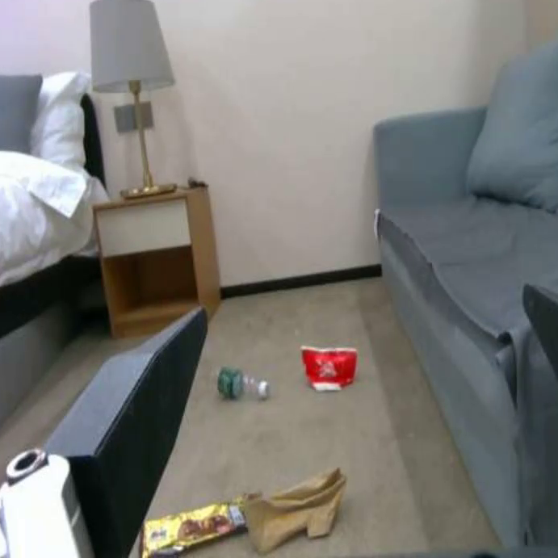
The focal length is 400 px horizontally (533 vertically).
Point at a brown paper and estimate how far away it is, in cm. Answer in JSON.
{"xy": [307, 506], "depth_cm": 71.4}
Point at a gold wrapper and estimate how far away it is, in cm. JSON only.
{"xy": [166, 536], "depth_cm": 71.7}
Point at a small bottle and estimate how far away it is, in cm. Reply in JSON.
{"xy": [234, 383], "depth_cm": 113.5}
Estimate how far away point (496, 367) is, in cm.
53.7
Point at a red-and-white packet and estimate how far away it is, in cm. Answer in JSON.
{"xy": [331, 367], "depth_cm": 114.4}
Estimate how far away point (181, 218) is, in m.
1.625
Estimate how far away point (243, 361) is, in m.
1.366
